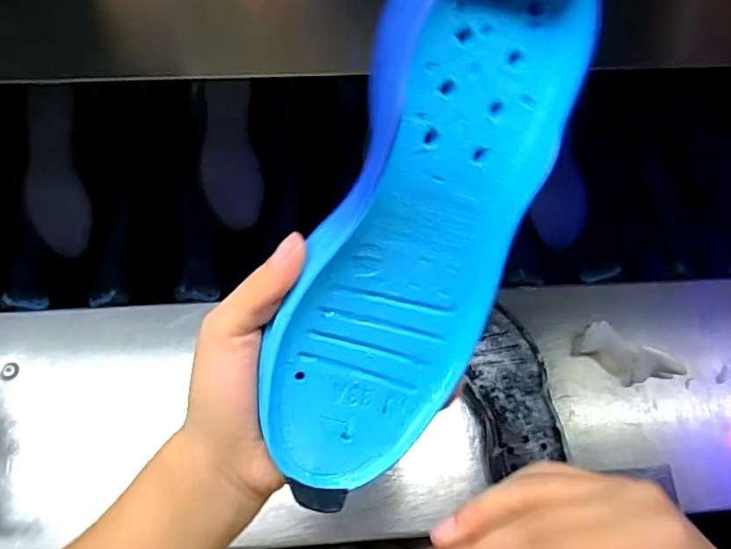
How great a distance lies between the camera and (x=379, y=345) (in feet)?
0.81

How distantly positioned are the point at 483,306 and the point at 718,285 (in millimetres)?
526

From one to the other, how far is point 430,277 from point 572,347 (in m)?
0.39

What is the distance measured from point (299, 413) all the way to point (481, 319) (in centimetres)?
8.9

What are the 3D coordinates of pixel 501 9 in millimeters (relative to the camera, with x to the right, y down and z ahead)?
(50, -98, 213)

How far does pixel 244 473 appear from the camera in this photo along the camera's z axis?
23.5 cm

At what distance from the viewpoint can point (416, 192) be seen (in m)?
0.23

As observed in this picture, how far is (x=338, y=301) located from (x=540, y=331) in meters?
0.42

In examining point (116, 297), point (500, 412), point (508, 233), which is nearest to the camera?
point (508, 233)

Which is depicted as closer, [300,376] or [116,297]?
[300,376]

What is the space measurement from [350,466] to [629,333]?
1.449 ft

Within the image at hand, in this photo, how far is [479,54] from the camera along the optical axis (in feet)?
0.71

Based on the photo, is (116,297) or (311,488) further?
(116,297)

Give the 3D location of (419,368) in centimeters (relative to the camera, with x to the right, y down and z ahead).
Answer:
(2.5, 4.3, 25.2)

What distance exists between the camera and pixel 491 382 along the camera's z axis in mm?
535

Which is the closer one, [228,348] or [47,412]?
[228,348]

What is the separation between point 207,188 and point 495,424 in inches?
16.58

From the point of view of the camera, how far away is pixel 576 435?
0.55 metres

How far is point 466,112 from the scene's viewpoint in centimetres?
22.1

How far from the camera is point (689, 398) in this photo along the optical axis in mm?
562

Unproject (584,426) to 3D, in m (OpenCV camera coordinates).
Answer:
(0.219, 0.153, 0.548)

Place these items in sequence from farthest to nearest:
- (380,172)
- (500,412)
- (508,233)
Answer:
(500,412) > (508,233) > (380,172)

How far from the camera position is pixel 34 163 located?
621mm
